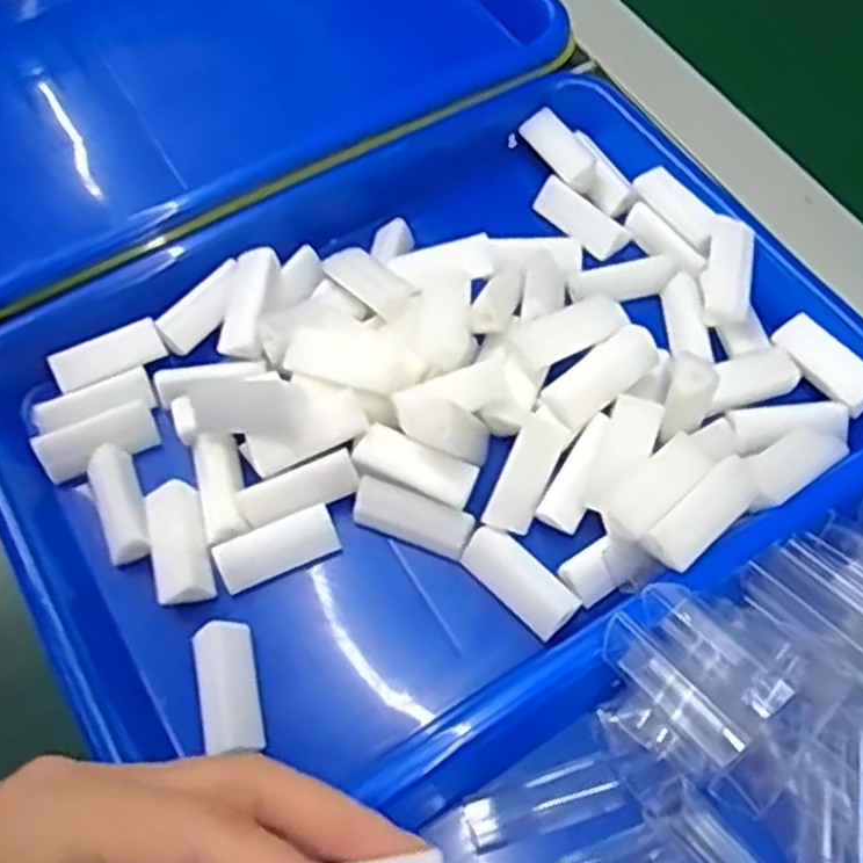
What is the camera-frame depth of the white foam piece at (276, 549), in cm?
34.8
